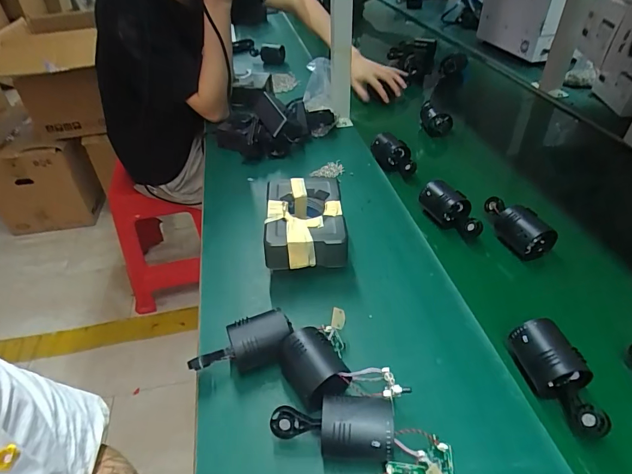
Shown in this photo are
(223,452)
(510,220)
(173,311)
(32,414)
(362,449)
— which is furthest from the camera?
(173,311)

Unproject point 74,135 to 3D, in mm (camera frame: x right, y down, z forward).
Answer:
(-1117, -469, 1823)

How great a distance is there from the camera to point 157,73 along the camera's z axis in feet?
3.17

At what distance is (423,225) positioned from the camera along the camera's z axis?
73.9 cm

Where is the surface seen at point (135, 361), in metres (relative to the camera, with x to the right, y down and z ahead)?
(-0.608, 0.417, 1.354)

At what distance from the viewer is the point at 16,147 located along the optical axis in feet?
6.02

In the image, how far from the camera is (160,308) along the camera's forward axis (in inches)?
59.99

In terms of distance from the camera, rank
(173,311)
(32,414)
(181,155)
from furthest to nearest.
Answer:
(173,311) → (181,155) → (32,414)

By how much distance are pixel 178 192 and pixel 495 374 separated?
3.314 ft

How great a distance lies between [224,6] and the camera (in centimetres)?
86.1

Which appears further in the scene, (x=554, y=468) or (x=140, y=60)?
(x=140, y=60)

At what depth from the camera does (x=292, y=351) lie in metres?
0.43

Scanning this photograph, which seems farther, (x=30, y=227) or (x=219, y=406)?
(x=30, y=227)

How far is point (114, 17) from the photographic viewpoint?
82.4 centimetres

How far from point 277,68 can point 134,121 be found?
0.61 metres

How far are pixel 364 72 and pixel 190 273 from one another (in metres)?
0.89

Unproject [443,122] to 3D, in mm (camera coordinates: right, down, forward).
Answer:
(288, -259, 917)

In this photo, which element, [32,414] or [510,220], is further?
[510,220]

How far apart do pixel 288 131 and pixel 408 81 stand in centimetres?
46.4

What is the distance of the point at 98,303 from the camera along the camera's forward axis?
5.415 ft

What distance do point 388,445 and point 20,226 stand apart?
2.29 meters

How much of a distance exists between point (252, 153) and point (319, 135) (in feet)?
0.55

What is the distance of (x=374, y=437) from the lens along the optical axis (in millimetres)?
367
